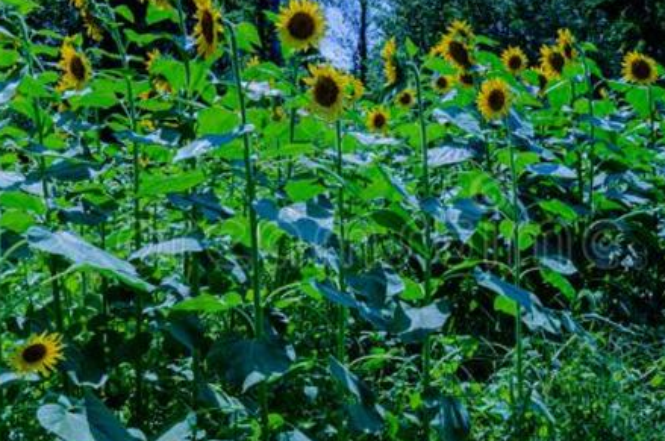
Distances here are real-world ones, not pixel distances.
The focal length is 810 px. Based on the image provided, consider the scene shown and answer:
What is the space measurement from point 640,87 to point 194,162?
230 cm

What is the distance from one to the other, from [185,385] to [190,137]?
804 mm

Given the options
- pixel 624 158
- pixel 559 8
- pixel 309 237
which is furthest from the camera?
pixel 559 8

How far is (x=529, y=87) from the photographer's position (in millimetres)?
3893

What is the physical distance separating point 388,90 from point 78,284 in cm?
255

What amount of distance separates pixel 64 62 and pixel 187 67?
71cm

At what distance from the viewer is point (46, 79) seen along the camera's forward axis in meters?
2.24

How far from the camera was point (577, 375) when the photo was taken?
2788mm

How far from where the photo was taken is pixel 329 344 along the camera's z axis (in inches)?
112

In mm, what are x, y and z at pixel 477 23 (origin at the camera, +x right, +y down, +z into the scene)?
(2603, -3525, 14284)

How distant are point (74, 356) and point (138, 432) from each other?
25 centimetres

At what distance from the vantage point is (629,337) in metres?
3.34

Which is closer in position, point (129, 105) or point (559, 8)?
point (129, 105)

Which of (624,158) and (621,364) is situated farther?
(624,158)

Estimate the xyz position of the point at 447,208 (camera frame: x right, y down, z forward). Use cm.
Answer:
(34, -4, 236)

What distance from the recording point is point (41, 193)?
2067mm

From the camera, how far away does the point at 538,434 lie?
8.22 feet

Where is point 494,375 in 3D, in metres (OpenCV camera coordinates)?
(0.57, 0.55, 2.85)

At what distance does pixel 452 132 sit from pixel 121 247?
152 centimetres

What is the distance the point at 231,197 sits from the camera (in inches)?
118

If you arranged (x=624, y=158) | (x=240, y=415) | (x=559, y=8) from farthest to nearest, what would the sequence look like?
(x=559, y=8)
(x=624, y=158)
(x=240, y=415)

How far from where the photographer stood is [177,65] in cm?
228

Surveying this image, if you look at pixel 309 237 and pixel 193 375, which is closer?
pixel 309 237
